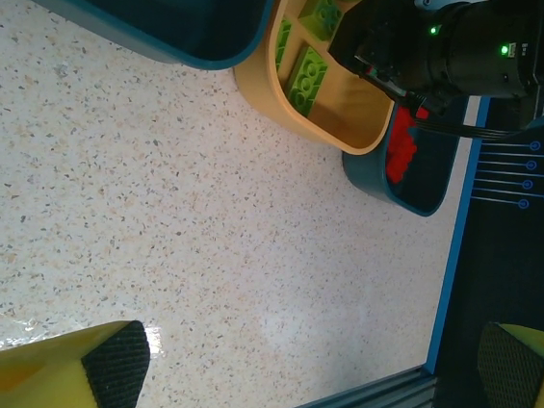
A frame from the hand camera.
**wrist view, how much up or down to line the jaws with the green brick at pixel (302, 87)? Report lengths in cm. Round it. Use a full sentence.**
In the tool frame, the up-or-down offset from the tool line to the green brick at pixel (302, 87) is 1 centimeter up.

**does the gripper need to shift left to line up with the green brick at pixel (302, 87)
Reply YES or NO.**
YES

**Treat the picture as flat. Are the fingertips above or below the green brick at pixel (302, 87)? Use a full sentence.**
The fingertips appear below the green brick at pixel (302, 87) in the picture.

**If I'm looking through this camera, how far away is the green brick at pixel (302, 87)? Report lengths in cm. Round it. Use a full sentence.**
The green brick at pixel (302, 87) lies at roughly 36 centimeters from the camera.

